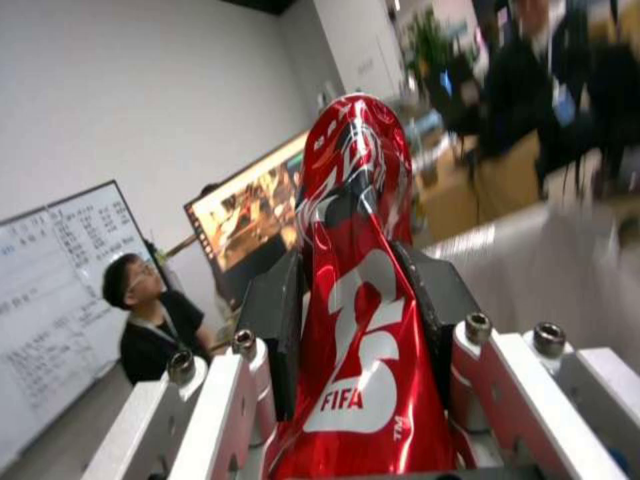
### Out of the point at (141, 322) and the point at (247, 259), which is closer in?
The point at (247, 259).

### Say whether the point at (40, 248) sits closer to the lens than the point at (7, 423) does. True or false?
False.

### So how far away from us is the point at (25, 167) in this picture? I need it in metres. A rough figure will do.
2.0 m.

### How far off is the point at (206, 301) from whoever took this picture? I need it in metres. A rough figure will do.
3.0 m.

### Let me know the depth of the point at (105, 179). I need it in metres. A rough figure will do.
2.5 m.

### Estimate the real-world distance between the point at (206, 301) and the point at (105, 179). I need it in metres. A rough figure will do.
1.1 m.

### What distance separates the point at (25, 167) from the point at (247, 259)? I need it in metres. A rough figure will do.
1.8 m.

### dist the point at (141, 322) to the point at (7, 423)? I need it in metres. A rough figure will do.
0.8 m.

